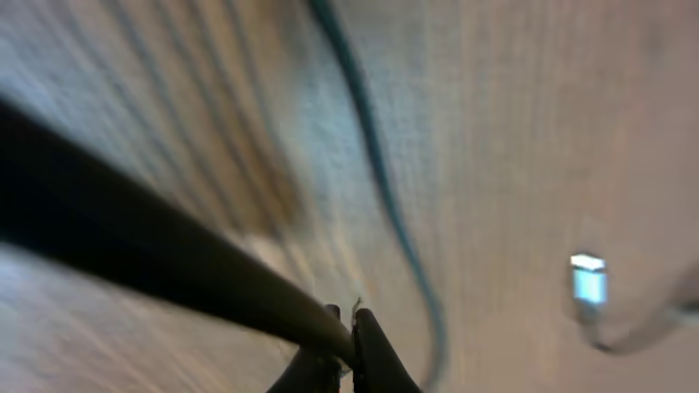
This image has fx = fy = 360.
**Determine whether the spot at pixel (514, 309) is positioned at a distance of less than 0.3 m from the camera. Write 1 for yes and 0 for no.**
1

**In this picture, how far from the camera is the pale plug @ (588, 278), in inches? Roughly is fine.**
9 in

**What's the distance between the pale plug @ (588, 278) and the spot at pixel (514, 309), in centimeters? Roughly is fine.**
6 cm

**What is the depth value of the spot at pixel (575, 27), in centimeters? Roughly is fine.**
11 cm

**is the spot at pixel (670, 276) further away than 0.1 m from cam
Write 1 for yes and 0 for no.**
1

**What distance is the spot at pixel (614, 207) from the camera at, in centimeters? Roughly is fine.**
18 cm

